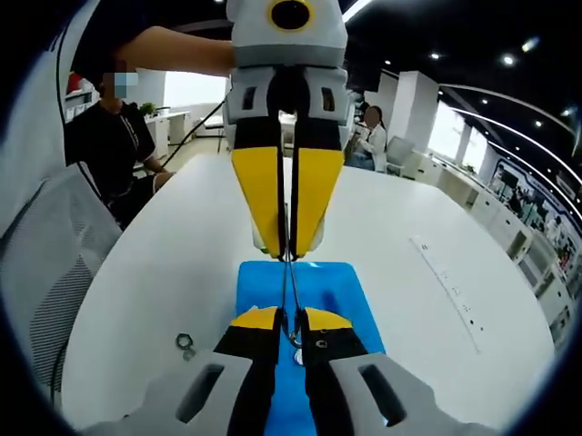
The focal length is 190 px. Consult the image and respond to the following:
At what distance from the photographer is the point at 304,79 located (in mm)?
101

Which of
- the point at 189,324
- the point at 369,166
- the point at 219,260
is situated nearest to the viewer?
the point at 189,324

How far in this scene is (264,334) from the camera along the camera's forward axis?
0.246 feet

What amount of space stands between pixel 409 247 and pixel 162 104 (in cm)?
518.8

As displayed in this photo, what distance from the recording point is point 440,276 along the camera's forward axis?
10.80 inches

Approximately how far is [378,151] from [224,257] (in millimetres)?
2165

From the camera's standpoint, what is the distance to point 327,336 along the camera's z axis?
0.076 metres

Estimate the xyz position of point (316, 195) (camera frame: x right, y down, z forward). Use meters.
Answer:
(0.011, -0.012, 0.083)

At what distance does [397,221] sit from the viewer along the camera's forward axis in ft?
1.387

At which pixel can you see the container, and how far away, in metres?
(336,291), 0.215 metres

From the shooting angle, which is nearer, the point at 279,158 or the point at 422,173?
the point at 279,158

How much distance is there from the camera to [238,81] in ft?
0.324

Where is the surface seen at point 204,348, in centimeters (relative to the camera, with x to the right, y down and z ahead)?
(-8.8, 12.5, 14.6)

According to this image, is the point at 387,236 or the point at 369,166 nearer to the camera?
the point at 387,236

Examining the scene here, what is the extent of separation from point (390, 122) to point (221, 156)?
4.313 metres

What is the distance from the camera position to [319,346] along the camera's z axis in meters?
0.070

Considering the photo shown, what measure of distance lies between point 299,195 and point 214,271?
19.7 centimetres

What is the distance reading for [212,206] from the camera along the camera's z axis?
1.164 ft
